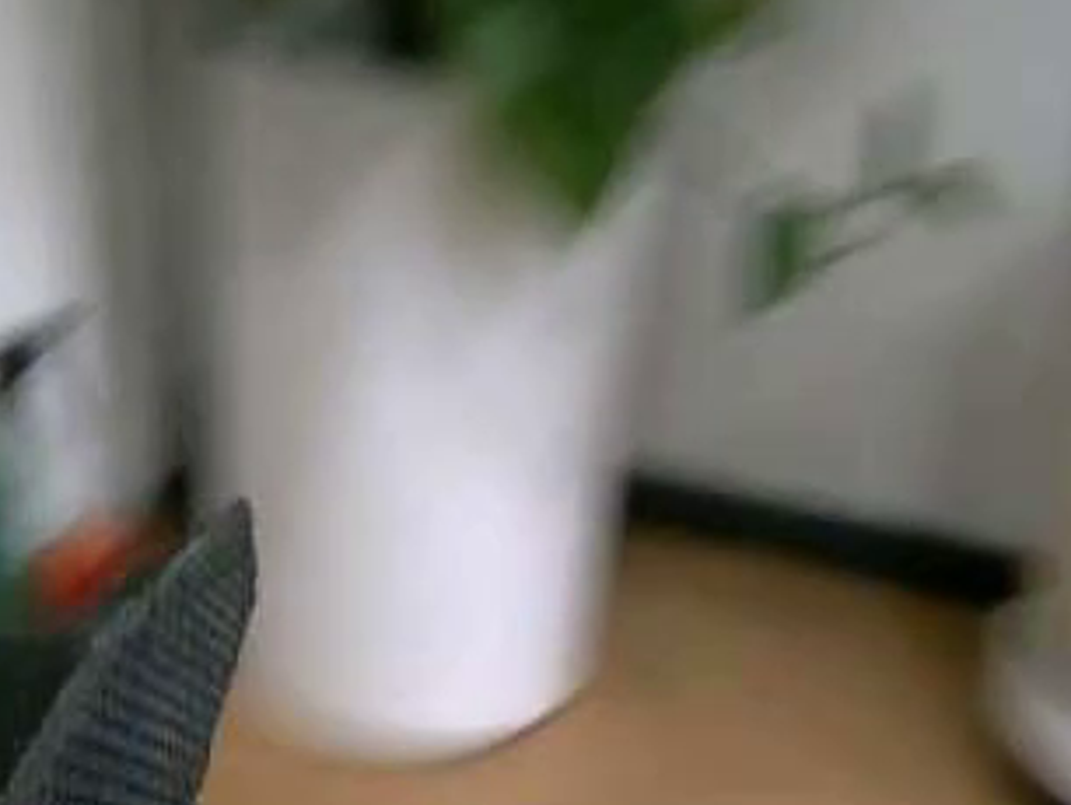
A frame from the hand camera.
> How about the white plant pot, does it exceed 17 cm across? (Y/N)
Y
